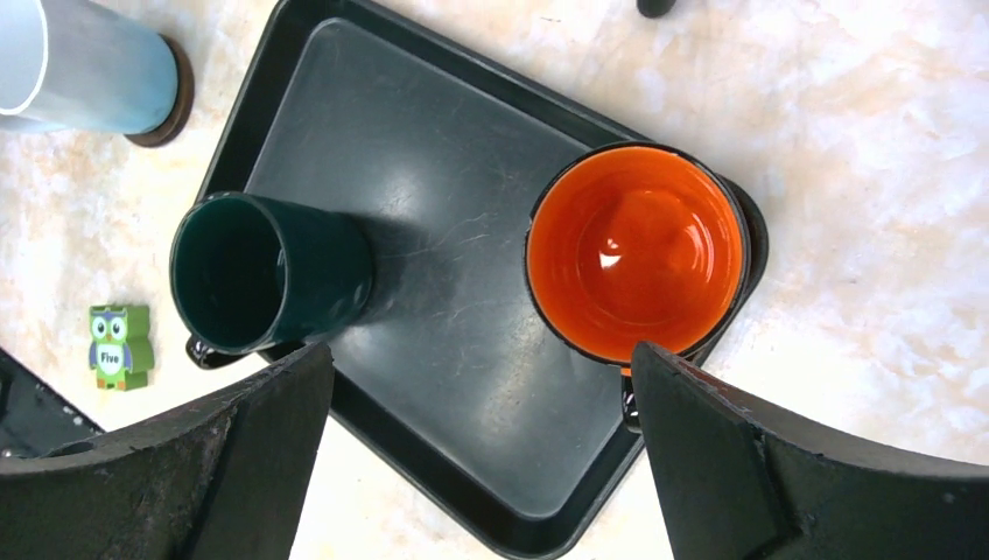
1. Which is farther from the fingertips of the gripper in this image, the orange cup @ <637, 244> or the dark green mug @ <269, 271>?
the dark green mug
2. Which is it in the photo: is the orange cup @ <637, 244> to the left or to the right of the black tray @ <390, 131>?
right
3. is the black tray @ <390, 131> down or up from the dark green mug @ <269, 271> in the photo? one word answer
up
